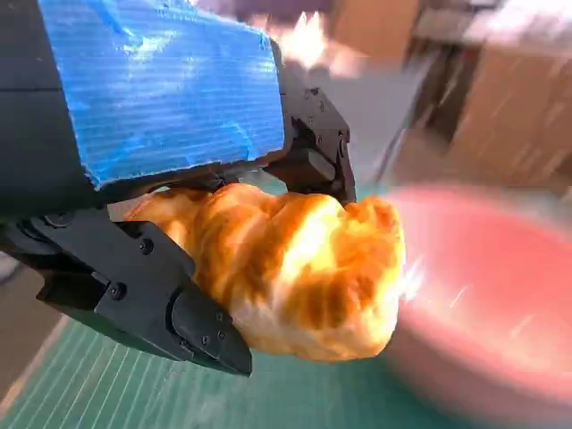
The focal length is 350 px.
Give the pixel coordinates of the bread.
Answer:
(295, 278)

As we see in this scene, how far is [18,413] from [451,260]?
0.346 metres

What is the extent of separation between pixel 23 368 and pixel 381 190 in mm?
439

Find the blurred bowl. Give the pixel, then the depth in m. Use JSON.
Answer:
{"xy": [501, 294], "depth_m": 0.297}

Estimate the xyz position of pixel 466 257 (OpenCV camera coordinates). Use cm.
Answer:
(16.8, 3.8, 32.3)

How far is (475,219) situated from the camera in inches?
12.99

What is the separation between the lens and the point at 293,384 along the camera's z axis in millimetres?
240

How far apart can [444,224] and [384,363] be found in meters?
0.147

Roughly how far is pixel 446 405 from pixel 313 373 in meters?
0.090

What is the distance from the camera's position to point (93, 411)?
21.5cm

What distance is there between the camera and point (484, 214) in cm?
32.9

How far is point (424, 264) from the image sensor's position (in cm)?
32.1

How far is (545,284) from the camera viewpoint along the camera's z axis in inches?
11.12

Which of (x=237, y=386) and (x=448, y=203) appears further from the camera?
(x=448, y=203)

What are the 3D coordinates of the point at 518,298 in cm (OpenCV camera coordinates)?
(19.4, 6.8, 28.8)

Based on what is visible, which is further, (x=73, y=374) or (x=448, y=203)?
(x=448, y=203)

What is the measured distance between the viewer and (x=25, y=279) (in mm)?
305

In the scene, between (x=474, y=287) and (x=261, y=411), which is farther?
(x=474, y=287)

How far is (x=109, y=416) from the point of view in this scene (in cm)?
21.4
